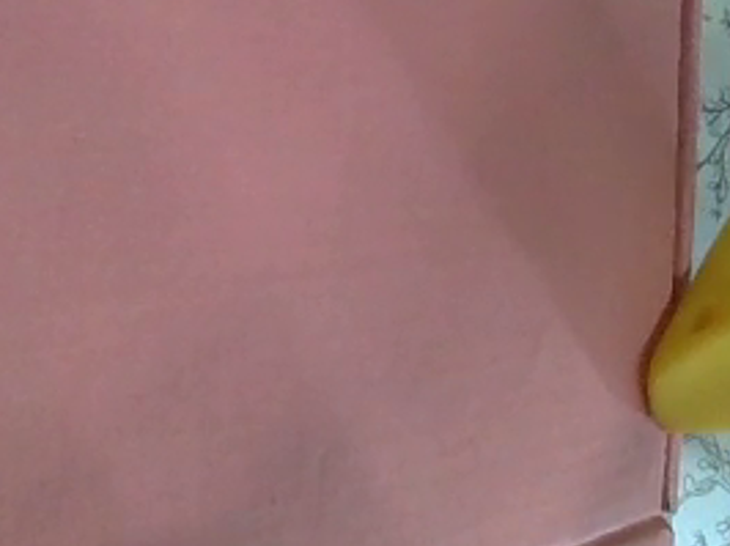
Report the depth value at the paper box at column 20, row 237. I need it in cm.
11 cm.
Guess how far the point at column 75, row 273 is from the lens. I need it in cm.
11 cm.
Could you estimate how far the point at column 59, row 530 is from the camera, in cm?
11 cm.
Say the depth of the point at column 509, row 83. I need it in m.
0.16 m.
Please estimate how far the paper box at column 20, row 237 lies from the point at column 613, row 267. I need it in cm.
11 cm.
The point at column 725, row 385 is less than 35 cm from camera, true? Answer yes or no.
Yes.
